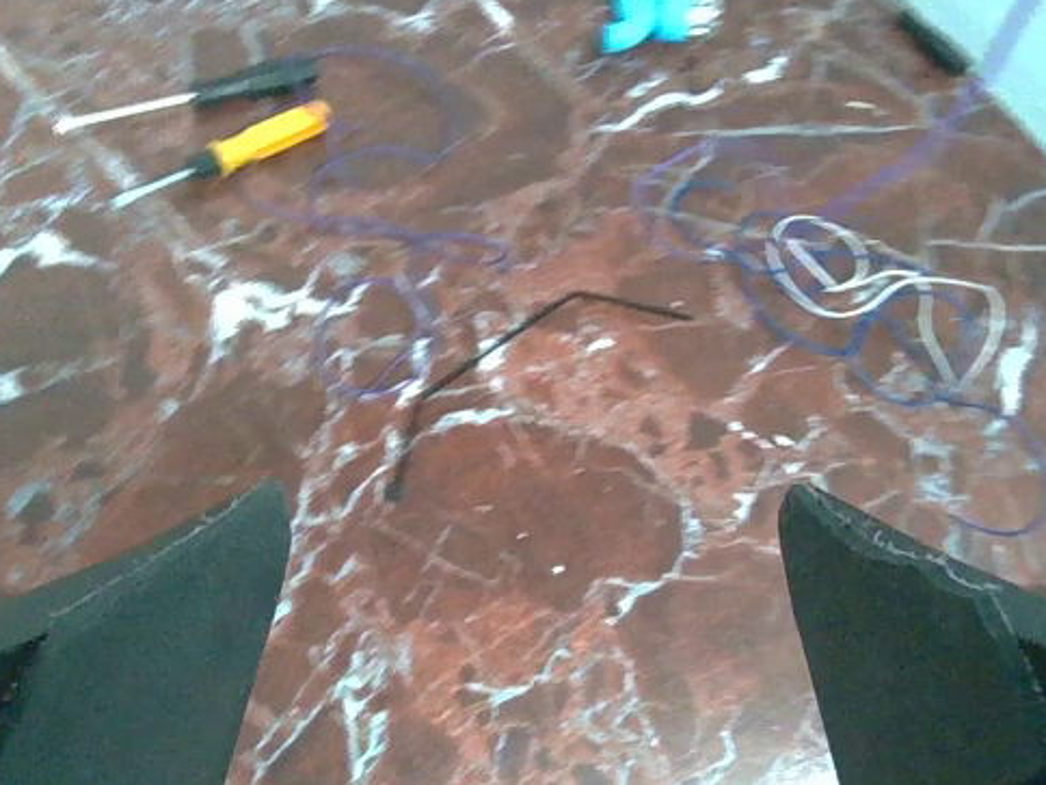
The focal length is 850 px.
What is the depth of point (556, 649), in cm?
40.7
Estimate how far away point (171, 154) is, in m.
0.465
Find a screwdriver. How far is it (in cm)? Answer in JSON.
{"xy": [301, 124], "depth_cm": 48.2}
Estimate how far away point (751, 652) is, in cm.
43.3
